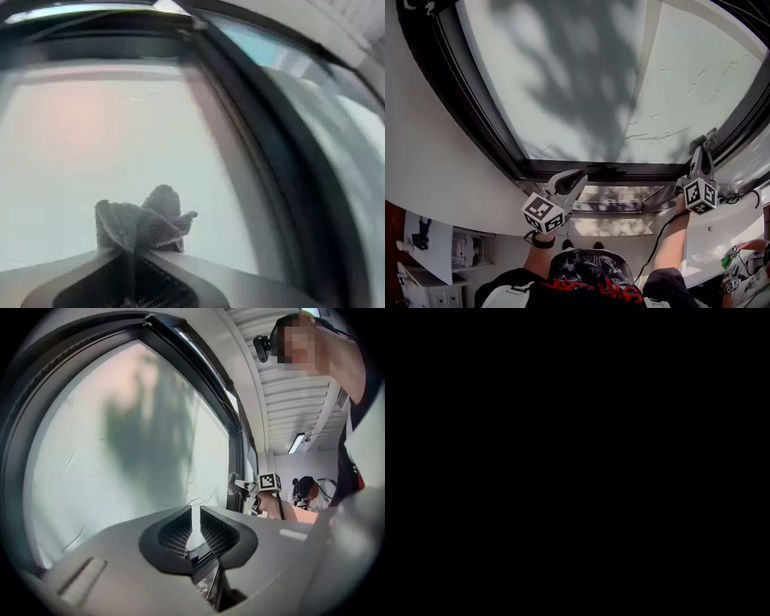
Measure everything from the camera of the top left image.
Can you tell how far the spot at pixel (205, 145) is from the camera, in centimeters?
The spot at pixel (205, 145) sits about 28.7 centimeters away.
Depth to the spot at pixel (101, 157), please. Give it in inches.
Estimated at 8.5 inches.
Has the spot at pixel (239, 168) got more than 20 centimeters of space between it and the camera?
yep
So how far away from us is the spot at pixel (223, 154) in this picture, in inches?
Depth: 11.1 inches.
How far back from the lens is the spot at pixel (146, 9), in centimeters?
Its depth is about 33.0 centimeters.
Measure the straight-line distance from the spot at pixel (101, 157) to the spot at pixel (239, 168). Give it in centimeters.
Somewhere around 19.5 centimeters.
